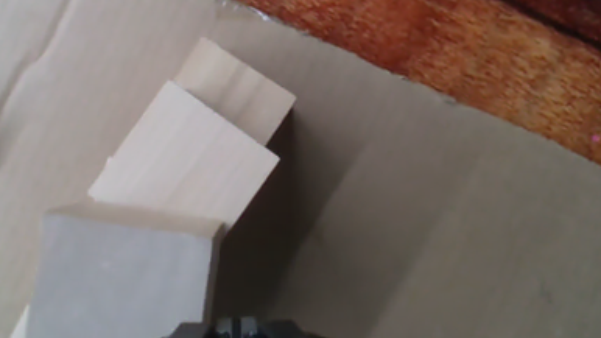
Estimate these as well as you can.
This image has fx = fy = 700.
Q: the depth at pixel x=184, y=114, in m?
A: about 0.296 m
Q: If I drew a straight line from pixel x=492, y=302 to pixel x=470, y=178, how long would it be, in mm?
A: about 74 mm
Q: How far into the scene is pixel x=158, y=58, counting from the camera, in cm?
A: about 41.2 cm
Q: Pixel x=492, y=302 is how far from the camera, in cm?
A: about 42.8 cm
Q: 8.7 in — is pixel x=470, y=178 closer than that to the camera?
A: no
